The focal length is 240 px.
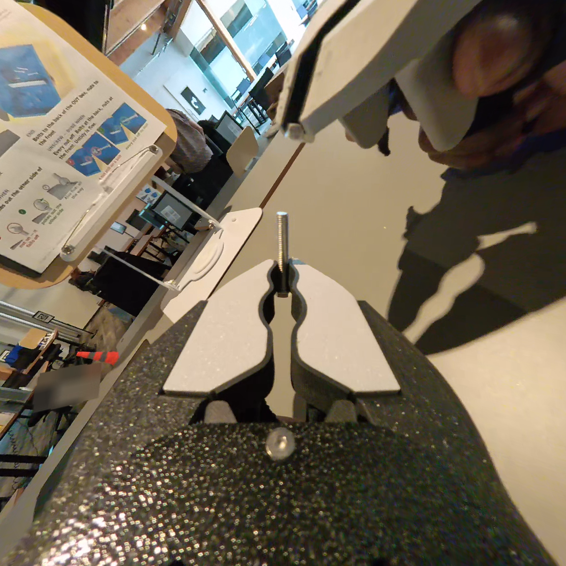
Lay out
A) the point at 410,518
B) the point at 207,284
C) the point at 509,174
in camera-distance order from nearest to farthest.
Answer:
the point at 410,518 → the point at 509,174 → the point at 207,284

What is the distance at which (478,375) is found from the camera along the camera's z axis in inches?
4.54

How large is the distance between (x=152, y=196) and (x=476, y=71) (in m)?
4.843

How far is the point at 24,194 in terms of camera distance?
1.008 ft

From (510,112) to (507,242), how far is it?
0.067 m

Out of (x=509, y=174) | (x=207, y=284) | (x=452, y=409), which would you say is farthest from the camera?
(x=207, y=284)

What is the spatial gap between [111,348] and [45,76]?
205.79 inches

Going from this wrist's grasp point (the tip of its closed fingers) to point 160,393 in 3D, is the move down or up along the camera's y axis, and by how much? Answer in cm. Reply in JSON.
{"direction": "down", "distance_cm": 3.9}

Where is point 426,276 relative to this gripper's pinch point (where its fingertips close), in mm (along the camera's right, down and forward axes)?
(95, 5, 14)

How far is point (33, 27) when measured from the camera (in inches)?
12.26

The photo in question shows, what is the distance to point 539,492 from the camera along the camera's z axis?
0.287 feet

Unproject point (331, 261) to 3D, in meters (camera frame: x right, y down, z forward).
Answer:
(0.046, -0.021, 0.224)

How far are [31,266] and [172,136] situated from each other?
0.922 ft

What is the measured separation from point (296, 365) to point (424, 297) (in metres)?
0.117

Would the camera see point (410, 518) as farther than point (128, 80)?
No

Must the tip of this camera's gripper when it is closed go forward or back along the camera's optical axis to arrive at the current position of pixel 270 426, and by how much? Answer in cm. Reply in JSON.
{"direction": "back", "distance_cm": 9.1}

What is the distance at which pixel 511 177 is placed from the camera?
157 millimetres

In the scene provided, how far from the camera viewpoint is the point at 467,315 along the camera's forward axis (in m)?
0.131

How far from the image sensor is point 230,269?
34.6 centimetres

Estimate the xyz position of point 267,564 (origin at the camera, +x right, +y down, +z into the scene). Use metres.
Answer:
(-0.002, 0.043, 0.036)

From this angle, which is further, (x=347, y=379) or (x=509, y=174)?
(x=509, y=174)

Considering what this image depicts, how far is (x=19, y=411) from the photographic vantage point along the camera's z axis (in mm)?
2770

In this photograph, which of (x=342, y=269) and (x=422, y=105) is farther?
(x=342, y=269)

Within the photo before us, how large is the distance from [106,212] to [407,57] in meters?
0.397

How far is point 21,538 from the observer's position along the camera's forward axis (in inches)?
11.83

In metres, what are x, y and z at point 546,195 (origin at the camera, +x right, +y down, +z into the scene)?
(0.154, -0.051, 0.139)

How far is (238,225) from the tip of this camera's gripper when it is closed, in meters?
0.296
